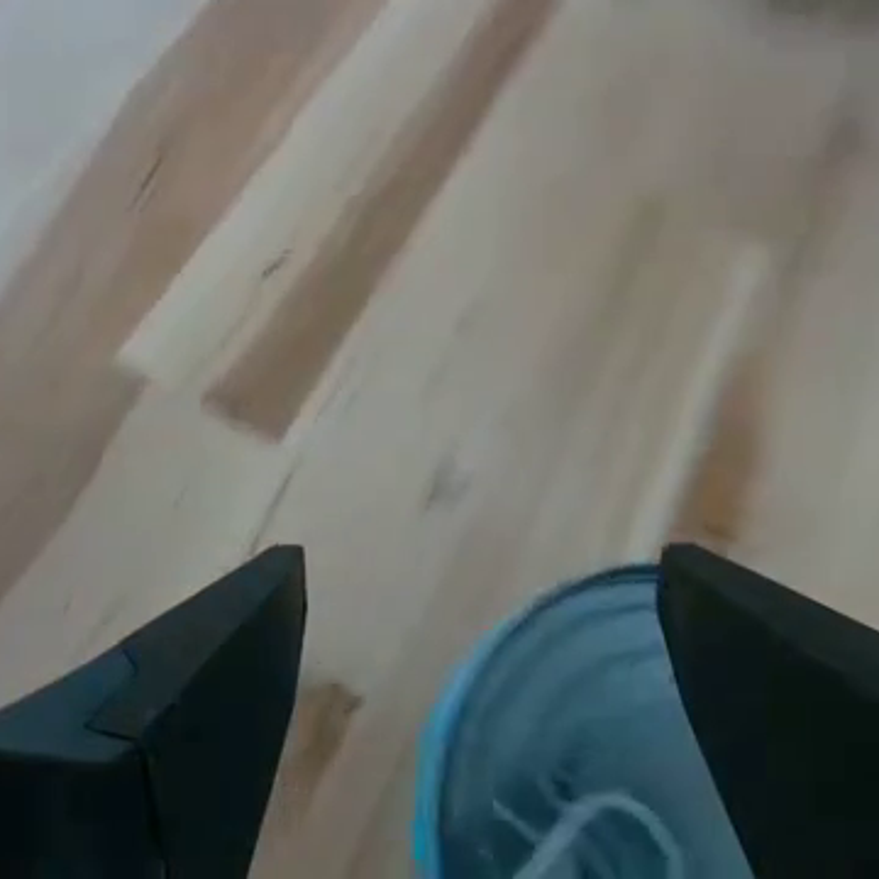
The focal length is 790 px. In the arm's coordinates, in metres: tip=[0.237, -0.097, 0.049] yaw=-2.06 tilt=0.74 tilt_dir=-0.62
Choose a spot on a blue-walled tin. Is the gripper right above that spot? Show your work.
Blue-walled tin: at (489, 736)
Going straight down, the gripper lands at: (433, 649)
Offset right in the picture ≈ 0.010 m
Offset up in the picture ≈ -0.017 m
Picture right, in the arm's axes = (cos(yaw), sin(yaw)) = (cos(-2.06), sin(-2.06)) = (-0.470, -0.883)
Picture up, in the arm's axes = (-sin(yaw), cos(yaw)) = (0.883, -0.470)
Move = offset right × picture right + offset up × picture up = 0.010 × (-0.470, -0.883) + (-0.017) × (0.883, -0.470) = (-0.020, -0.001) m
Goal = tip + move = (0.237, -0.097) + (-0.020, -0.001) = (0.217, -0.098) m
Distance to move = √((-0.020)² + (-0.001)²) = 0.02002 m
Lined up (within 0.02 m)? 0.02002 ≥ 0.02, so no
